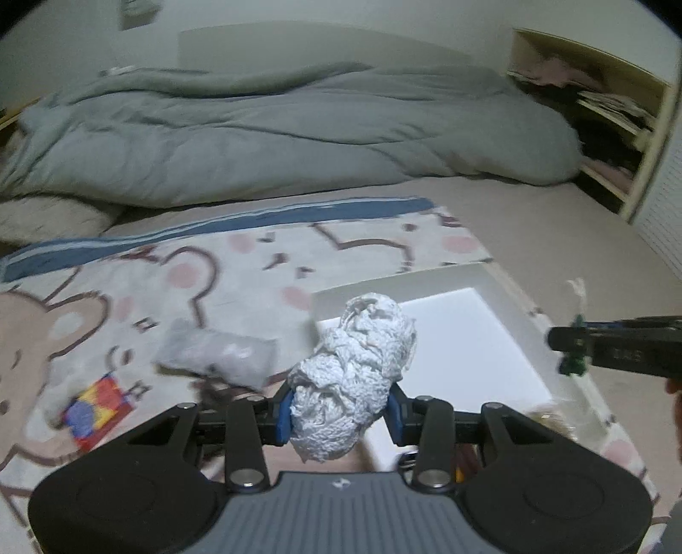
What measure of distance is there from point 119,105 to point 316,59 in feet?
2.21

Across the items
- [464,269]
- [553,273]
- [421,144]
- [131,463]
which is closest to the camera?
[131,463]

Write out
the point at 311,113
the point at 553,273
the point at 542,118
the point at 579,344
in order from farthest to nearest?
the point at 542,118
the point at 311,113
the point at 553,273
the point at 579,344

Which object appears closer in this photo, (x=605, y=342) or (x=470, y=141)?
(x=605, y=342)

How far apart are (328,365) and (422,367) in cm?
27.1

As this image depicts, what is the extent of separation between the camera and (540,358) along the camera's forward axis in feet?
1.19

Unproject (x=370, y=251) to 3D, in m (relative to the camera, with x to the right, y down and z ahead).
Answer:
(0.050, -0.095, 0.508)

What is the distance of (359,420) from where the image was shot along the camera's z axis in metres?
0.11

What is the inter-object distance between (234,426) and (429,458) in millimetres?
54

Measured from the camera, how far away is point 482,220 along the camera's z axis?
0.65m

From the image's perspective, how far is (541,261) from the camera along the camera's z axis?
0.57 metres

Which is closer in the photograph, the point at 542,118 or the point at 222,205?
the point at 222,205

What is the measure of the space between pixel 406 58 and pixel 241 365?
125.3 centimetres

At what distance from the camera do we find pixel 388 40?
862 millimetres

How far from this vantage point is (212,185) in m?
0.57

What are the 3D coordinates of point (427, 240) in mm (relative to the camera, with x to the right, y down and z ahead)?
(155, -123, 541)

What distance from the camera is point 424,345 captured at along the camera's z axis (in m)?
0.39

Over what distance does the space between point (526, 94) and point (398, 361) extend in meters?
1.60

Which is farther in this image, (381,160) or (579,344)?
(381,160)

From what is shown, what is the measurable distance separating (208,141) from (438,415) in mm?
698

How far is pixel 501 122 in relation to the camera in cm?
79.6

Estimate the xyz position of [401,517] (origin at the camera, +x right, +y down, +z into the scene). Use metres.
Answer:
(0.012, 0.039, 0.050)

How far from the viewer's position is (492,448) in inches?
2.83
